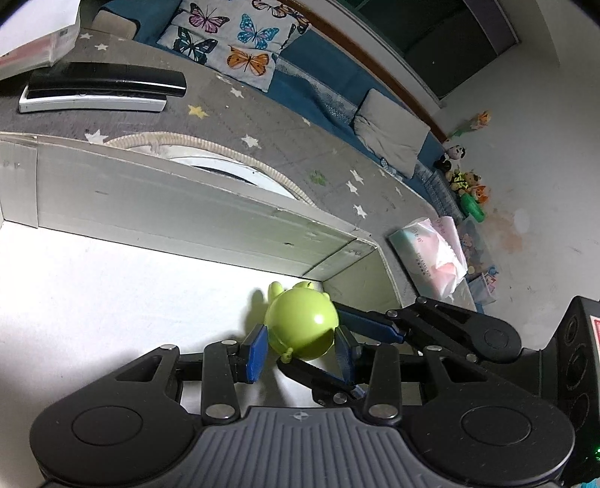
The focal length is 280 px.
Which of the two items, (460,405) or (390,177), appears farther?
(390,177)

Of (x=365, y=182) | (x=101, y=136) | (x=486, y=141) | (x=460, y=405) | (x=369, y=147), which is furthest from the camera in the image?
(x=486, y=141)

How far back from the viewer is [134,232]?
0.147 metres

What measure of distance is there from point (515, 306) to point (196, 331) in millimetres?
2212

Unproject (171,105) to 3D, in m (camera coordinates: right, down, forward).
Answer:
(-0.144, -0.175, 0.247)

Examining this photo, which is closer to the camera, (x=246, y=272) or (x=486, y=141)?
(x=246, y=272)

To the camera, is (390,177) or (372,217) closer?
(372,217)

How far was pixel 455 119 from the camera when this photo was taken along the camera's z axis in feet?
7.364

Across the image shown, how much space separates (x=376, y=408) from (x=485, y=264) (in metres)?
2.028

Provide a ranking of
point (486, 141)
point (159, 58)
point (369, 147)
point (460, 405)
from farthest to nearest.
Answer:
point (486, 141), point (369, 147), point (159, 58), point (460, 405)

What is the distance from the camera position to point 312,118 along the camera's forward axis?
4.399 feet

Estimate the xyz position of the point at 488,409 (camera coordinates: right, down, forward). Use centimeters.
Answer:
(4.7, 3.7, 5.2)

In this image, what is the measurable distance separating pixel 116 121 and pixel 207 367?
0.799 ft

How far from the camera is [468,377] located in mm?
71

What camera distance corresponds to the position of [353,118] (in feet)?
5.618

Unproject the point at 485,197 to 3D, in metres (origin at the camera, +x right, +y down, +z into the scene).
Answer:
(1.523, -0.557, 1.912)

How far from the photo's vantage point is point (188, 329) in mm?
161

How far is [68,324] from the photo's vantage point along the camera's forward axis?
110 mm

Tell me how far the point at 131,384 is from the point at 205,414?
26mm

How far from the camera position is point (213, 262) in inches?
7.71

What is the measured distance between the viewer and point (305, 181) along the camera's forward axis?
336 millimetres

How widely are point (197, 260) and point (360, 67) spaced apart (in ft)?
6.334

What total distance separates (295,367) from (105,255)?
134 mm
